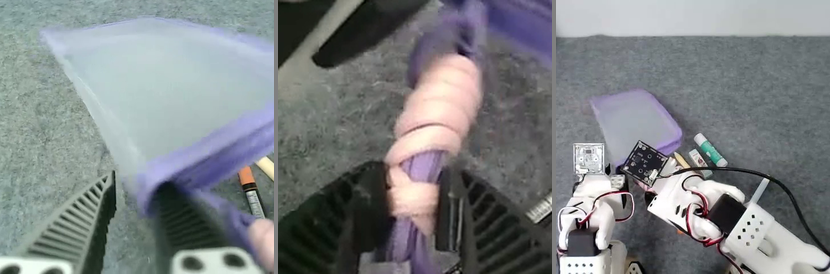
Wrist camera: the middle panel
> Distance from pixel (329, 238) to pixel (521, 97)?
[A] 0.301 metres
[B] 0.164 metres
[B]
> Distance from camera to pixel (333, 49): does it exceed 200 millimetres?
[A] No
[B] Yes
[A]
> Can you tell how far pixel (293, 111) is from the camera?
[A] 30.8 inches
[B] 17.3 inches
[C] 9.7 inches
[C]
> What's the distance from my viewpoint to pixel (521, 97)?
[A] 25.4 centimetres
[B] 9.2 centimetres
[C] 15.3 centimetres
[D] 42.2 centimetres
[A]
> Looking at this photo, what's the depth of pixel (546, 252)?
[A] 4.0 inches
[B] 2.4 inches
[A]
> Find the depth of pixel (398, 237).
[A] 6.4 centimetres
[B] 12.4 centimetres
[B]
